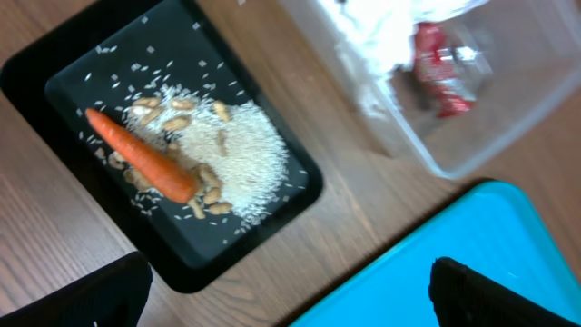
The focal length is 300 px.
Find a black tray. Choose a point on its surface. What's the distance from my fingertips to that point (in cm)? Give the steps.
Where the fingertips would meet: at (289, 269), depth ≈ 9.5 cm
Black tray: at (184, 246), depth ≈ 32.3 cm
Forward = object depth − fingertip depth = 32.3 − 9.5 = 22.8 cm
Right of the fingertips ≈ -11.7 cm
Down from the fingertips ≈ 5.6 cm
Total distance = √(forward² + right² + down²) = √(22.8² + (-11.7)² + 5.6²) = 26.2 cm
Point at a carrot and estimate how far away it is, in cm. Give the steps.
Position in the image: (170, 180)
Opposite edges: (86, 110), (192, 197)
Size in pixels = √((192 − 86)² + (197 − 110)²) = 137 px
Real size ≈ 13.7 cm
Distance = focal length × real size / size in pixels = 300 × 13.7 / 137 = 30.0 cm
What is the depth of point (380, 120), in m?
0.314
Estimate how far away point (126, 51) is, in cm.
30.2
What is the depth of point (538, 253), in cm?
37.4
